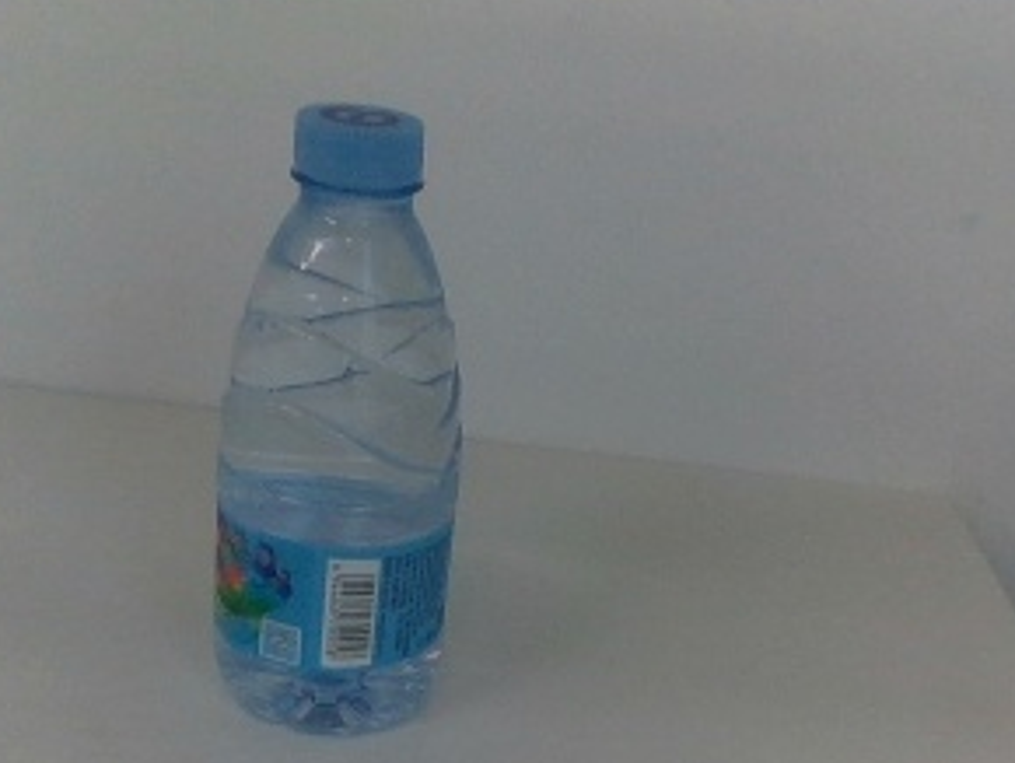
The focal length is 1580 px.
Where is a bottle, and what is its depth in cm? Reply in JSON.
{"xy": [344, 432], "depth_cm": 41.6}
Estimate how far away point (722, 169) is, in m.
0.602
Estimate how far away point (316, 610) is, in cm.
43.4
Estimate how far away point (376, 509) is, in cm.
42.6
